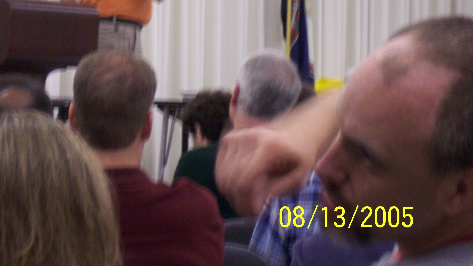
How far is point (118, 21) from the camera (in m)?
12.570
